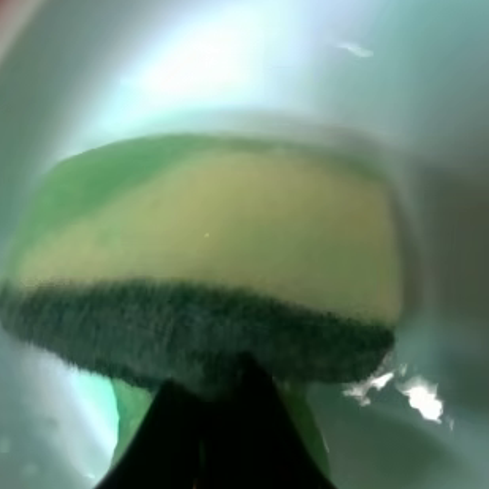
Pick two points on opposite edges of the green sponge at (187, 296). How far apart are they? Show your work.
Physical size: about 7.3 cm
Endpoints: (3, 286), (399, 308)
Apparent size = sqrt((399 - 3)^2 + (308 - 286)^2) = 397 px
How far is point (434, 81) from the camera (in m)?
0.079
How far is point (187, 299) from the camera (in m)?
0.086
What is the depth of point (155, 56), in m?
0.083
